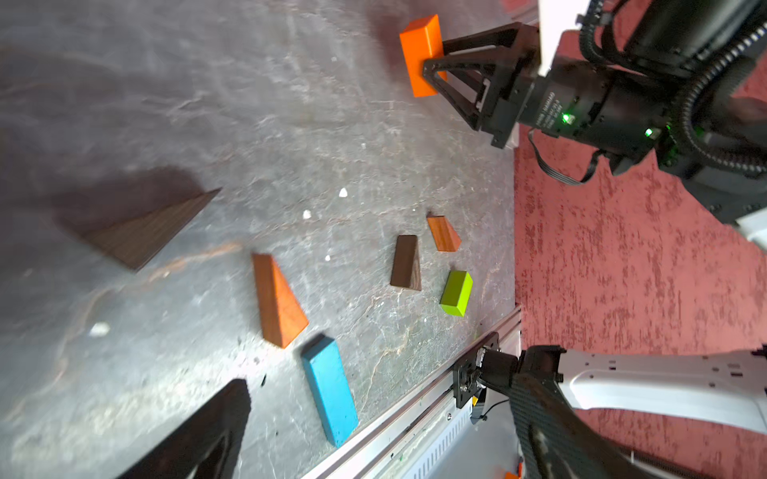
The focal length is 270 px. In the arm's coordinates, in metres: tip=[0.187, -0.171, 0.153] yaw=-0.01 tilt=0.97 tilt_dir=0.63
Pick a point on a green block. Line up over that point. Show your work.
Green block: pixel (456, 293)
Spot straight below the gripper: (224, 321)
Error right in the picture ≈ 0.318 m
Error up in the picture ≈ -0.017 m (measured parallel to the ground, though from here the point appears above the landing spot)
Picture right, in the arm's axes = (cos(yaw), sin(yaw)) = (cos(-0.01), sin(-0.01)) = (1.000, -0.010)
Picture up, in the arm's axes = (-sin(yaw), cos(yaw)) = (0.010, 1.000)
Move = error right * picture right + error up * picture up = 0.318 * (1.000, -0.010) + (-0.017) * (0.010, 1.000) = (0.318, -0.020) m
Target = tip + move = (0.187, -0.171) + (0.318, -0.020) = (0.505, -0.191) m
Distance to move = sqrt(0.318^2 + (-0.020)^2) = 0.319 m
Lined up to begin with (within 0.02 m)? 0.319 >= 0.02, so no
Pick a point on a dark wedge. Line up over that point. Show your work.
Dark wedge: pixel (146, 232)
Spot straight below the gripper: (224, 321)
Error right in the picture ≈ -0.049 m
Error up in the picture ≈ 0.055 m
Picture right, in the arm's axes = (cos(yaw), sin(yaw)) = (cos(-0.01), sin(-0.01)) = (1.000, -0.010)
Picture up, in the arm's axes = (-sin(yaw), cos(yaw)) = (0.010, 1.000)
Move = error right * picture right + error up * picture up = -0.049 * (1.000, -0.010) + 0.055 * (0.010, 1.000) = (-0.048, 0.055) m
Target = tip + move = (0.187, -0.171) + (-0.048, 0.055) = (0.139, -0.116) m
Distance to move = sqrt((-0.048)^2 + 0.055^2) = 0.073 m
Lined up to begin with (within 0.02 m)? 0.073 >= 0.02, so no
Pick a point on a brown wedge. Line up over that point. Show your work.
Brown wedge: pixel (278, 302)
Spot straight below the gripper: (224, 321)
Error right in the picture ≈ 0.023 m
Error up in the picture ≈ 0.012 m
Picture right, in the arm's axes = (cos(yaw), sin(yaw)) = (cos(-0.01), sin(-0.01)) = (1.000, -0.010)
Picture up, in the arm's axes = (-sin(yaw), cos(yaw)) = (0.010, 1.000)
Move = error right * picture right + error up * picture up = 0.023 * (1.000, -0.010) + 0.012 * (0.010, 1.000) = (0.023, 0.012) m
Target = tip + move = (0.187, -0.171) + (0.023, 0.012) = (0.210, -0.159) m
Distance to move = sqrt(0.023^2 + 0.012^2) = 0.026 m
Lined up to begin with (within 0.02 m)? 0.026 >= 0.02, so no
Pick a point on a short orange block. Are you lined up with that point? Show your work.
Short orange block: pixel (419, 54)
Spot straight below the gripper: (224, 321)
Error right in the picture ≈ 0.147 m
Error up in the picture ≈ 0.226 m
Picture right, in the arm's axes = (cos(yaw), sin(yaw)) = (cos(-0.01), sin(-0.01)) = (1.000, -0.010)
Picture up, in the arm's axes = (-sin(yaw), cos(yaw)) = (0.010, 1.000)
Move = error right * picture right + error up * picture up = 0.147 * (1.000, -0.010) + 0.226 * (0.010, 1.000) = (0.149, 0.225) m
Target = tip + move = (0.187, -0.171) + (0.149, 0.225) = (0.336, 0.054) m
Distance to move = sqrt(0.149^2 + 0.225^2) = 0.270 m
Lined up (within 0.02 m)? 0.270 >= 0.02, so no
